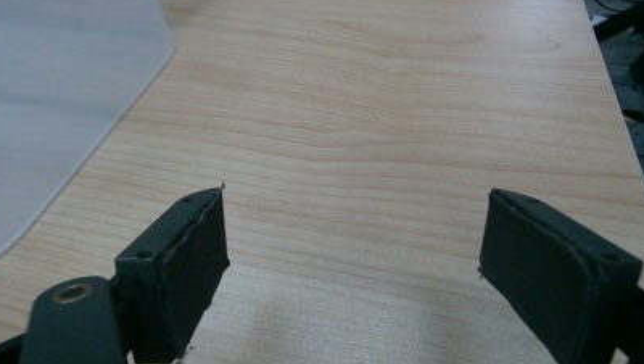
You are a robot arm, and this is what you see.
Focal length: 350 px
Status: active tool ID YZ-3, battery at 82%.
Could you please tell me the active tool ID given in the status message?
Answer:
YZ-3
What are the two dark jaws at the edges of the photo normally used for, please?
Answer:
They are normally used for gripping and picking up objects.
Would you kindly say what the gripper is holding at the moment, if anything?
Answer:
Nothing, it's empty
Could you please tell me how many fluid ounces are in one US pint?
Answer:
There are 16 US fluid ounces in one US pint.
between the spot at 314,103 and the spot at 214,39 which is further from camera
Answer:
The farther one is the spot at 214,39.
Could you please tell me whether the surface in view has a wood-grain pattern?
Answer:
Yes, the surface has a light wood-grain pattern.
